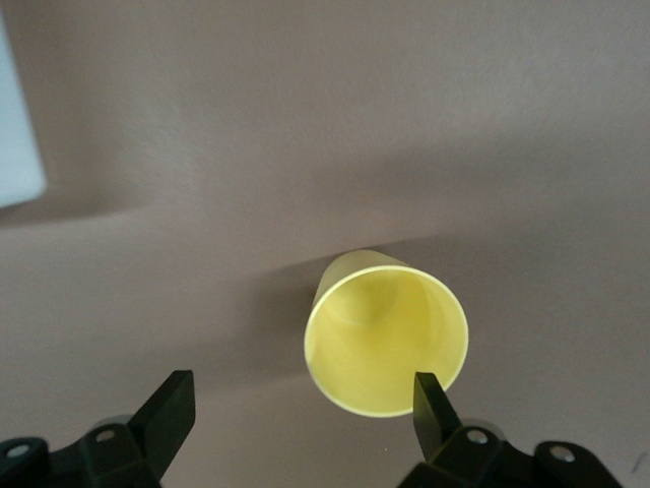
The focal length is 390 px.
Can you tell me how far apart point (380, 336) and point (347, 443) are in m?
0.100

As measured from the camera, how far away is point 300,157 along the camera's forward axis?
9.51 inches

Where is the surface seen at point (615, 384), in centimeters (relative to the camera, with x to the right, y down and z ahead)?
(21.4, 10.2, 29.1)

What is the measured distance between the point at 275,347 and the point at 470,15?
0.786 feet

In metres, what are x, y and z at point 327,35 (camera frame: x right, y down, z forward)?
(0.000, -0.124, 0.228)

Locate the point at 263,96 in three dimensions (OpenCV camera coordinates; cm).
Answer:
(-3.8, -9.0, 23.3)

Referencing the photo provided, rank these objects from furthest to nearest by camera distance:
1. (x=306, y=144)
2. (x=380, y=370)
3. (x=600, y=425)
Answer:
(x=600, y=425)
(x=306, y=144)
(x=380, y=370)

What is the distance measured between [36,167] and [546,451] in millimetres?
283

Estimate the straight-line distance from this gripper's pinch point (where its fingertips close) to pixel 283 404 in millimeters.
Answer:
123

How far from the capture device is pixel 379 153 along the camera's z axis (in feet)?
0.802

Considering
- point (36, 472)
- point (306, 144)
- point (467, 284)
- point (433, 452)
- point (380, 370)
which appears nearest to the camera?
point (36, 472)

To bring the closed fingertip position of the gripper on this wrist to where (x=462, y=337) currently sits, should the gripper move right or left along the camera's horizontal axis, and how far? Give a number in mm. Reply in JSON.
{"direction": "right", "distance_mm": 73}

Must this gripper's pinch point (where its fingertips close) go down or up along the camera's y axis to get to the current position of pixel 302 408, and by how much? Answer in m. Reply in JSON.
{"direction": "down", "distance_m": 0.050}

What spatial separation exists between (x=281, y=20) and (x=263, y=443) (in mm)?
278

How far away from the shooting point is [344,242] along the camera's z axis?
10.02 inches

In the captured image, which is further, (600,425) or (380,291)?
(600,425)

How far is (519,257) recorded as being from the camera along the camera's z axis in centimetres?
26.5

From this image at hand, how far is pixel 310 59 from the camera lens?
0.231m

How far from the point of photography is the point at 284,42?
228 millimetres

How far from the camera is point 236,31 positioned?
0.225m

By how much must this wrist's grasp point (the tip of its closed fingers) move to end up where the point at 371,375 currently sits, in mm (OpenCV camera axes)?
(33, 6, 46)

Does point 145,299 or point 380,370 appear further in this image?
point 145,299

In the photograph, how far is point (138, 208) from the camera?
24.1cm

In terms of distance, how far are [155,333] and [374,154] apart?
18.3 cm

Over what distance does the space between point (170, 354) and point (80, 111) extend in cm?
15.9

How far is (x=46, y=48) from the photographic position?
0.722 feet

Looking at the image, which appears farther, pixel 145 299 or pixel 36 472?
pixel 145 299
